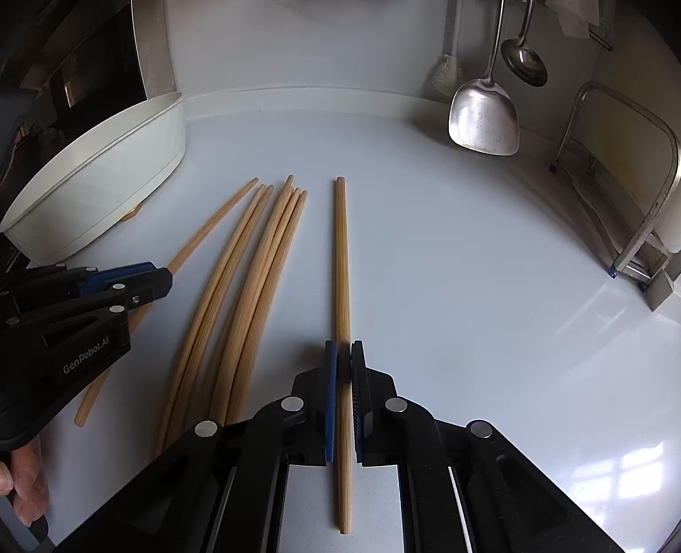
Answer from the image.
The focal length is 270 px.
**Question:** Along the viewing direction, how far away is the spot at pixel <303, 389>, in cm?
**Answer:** 8.5

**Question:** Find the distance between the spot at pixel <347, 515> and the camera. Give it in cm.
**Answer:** 8.0

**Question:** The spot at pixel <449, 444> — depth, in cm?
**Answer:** 6.1

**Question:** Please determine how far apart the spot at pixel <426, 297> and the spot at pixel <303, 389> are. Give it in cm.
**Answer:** 9.5

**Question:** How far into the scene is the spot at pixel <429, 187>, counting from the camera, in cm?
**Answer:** 22.7

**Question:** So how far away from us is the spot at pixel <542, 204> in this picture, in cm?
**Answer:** 23.0

